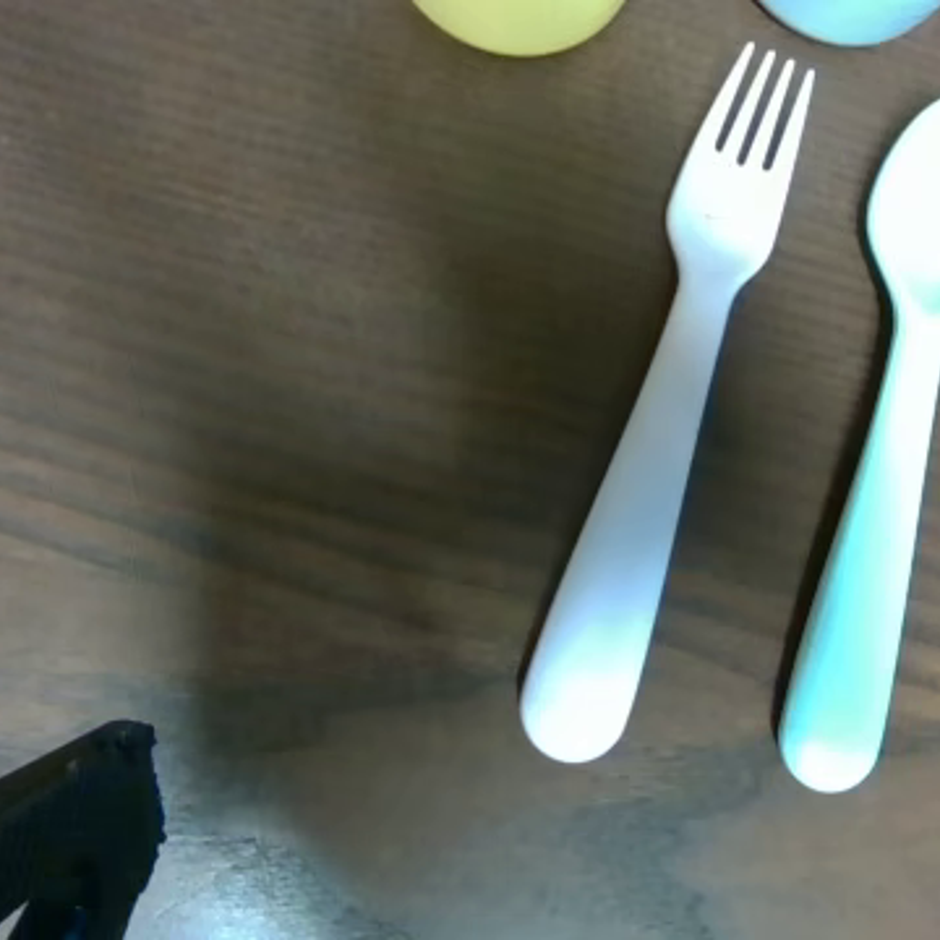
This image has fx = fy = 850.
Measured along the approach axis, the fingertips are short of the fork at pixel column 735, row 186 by thirteen centimetres.
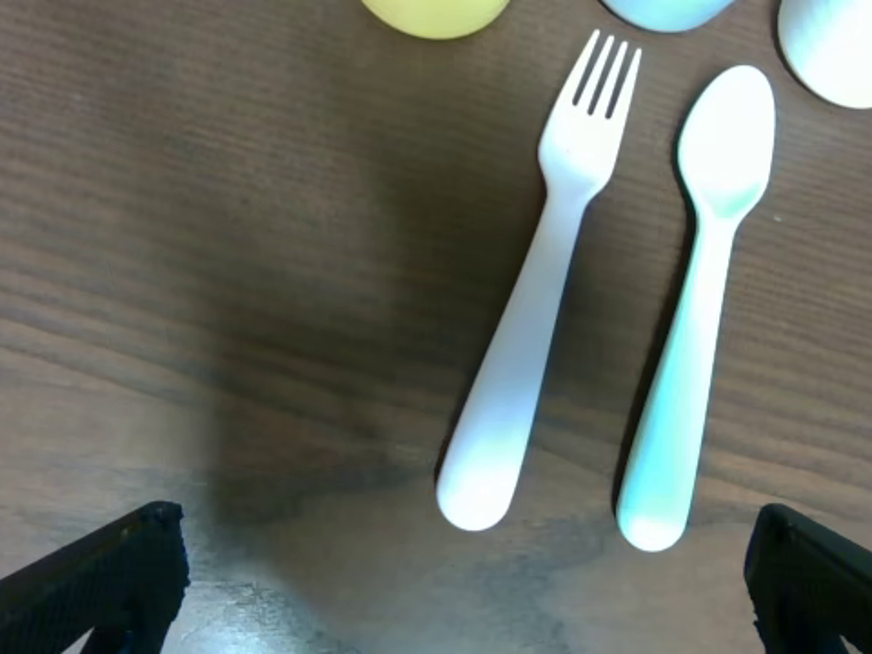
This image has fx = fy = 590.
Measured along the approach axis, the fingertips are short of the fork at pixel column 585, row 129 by thirteen centimetres.
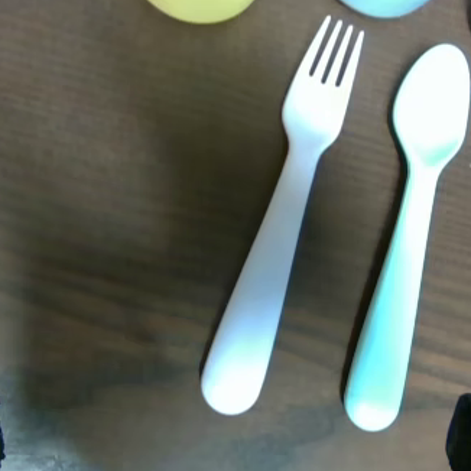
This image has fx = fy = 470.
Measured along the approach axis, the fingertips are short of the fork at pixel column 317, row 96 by thirteen centimetres.
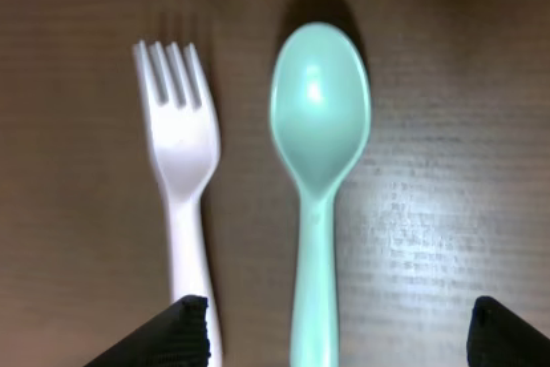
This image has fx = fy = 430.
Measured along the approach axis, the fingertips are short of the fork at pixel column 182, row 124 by seven centimetres.
